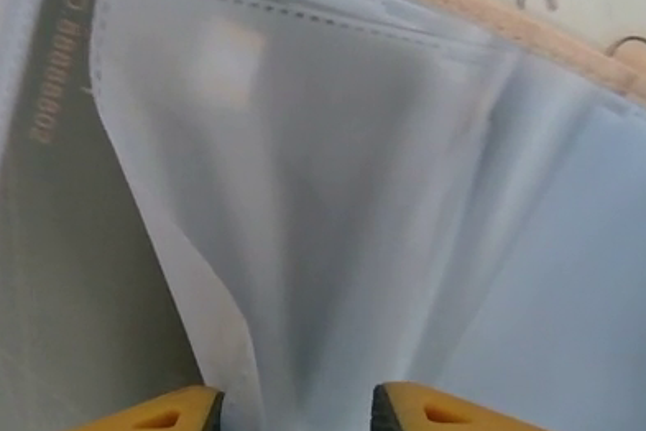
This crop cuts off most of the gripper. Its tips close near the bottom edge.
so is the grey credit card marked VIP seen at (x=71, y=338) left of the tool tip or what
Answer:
yep
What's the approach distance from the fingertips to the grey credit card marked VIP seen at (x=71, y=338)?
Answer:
Something like 1.7 centimetres.
